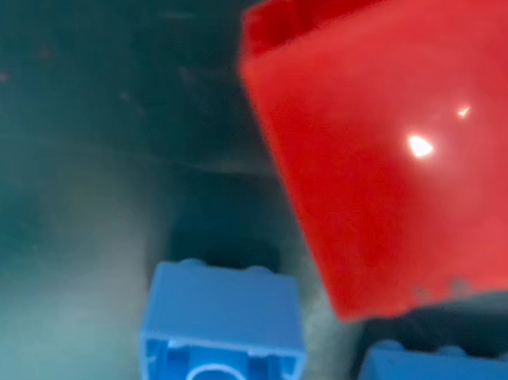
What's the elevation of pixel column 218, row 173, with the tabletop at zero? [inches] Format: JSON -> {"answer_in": 0}
